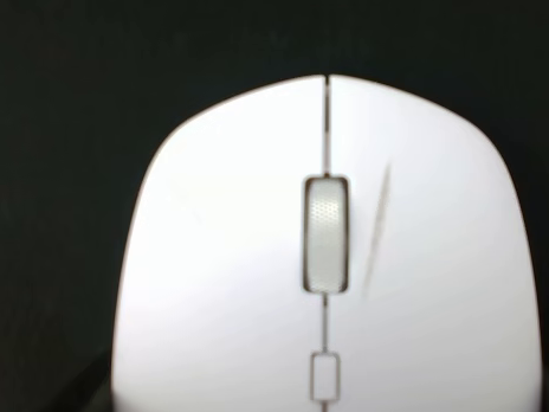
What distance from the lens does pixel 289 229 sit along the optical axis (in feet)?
0.318

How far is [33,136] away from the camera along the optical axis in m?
0.131

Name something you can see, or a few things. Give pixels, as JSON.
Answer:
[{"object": "mouse", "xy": [323, 298]}]

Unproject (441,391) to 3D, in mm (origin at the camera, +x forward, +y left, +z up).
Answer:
(93, -22, -24)

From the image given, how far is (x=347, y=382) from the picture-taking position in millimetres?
94

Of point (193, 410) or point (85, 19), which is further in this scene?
point (85, 19)

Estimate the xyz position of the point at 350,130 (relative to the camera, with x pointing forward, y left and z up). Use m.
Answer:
(0.099, -0.011, 0.011)

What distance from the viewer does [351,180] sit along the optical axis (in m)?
0.098

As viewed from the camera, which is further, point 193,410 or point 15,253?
point 15,253

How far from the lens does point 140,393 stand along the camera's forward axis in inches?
3.90

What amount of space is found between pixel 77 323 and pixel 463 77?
0.081 m

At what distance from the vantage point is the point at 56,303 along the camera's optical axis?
13.2 cm

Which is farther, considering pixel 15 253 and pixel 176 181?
pixel 15 253

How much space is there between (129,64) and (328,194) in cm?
5.2

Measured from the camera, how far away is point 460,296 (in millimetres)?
95

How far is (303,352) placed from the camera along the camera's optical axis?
0.095 meters

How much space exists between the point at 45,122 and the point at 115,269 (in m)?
0.029

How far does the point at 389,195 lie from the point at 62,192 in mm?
64
